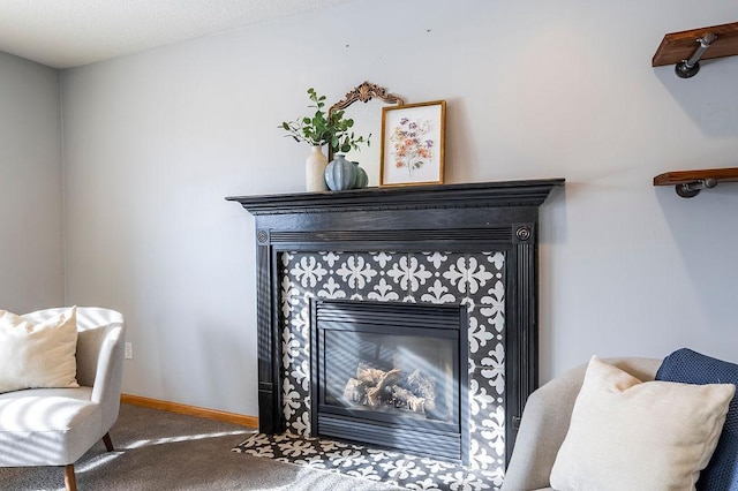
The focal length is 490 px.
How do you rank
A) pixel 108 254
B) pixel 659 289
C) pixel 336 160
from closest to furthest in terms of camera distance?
pixel 659 289
pixel 336 160
pixel 108 254

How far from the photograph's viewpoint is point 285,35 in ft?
9.60

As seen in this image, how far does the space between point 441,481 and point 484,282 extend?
978 mm

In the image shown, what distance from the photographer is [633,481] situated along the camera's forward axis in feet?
4.23

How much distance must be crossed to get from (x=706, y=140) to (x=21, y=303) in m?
4.30

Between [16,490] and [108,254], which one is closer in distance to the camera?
[16,490]

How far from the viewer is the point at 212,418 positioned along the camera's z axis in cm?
319

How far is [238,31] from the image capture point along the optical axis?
307cm

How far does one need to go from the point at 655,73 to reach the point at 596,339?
48.1 inches

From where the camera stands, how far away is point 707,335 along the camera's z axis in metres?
2.10

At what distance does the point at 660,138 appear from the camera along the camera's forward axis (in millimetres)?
2154

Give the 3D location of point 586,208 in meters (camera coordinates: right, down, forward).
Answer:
(1.01, -0.17, 2.28)

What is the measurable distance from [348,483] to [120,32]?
2998 millimetres

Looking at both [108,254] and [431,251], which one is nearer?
[431,251]

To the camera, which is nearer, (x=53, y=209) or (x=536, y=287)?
(x=536, y=287)

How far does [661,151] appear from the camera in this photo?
215 cm

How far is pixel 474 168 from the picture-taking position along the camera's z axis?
2488 millimetres

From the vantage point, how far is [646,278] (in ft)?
7.17

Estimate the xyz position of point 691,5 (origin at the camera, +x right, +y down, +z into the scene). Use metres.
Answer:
(1.39, -1.04, 2.11)

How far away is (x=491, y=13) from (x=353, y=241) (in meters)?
1.36

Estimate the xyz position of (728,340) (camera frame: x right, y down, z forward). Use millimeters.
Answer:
(1522, 403, 2066)

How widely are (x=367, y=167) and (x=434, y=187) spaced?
0.49 metres

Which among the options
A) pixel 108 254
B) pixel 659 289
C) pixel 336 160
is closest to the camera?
pixel 659 289
